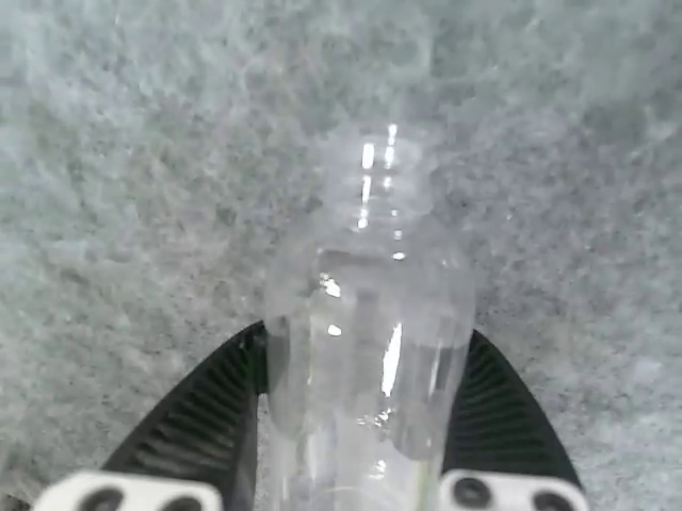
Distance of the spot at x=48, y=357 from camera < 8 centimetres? no
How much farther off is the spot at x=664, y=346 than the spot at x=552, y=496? 5.5 centimetres
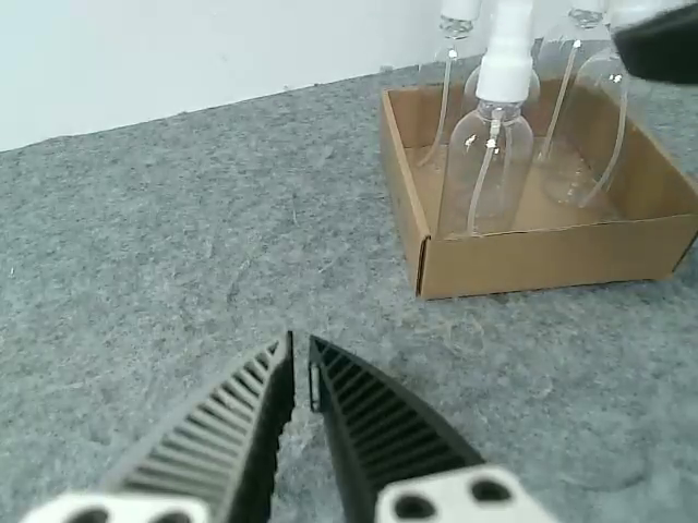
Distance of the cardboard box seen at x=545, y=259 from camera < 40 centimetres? yes
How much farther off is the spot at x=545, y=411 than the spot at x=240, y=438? 17.0 centimetres
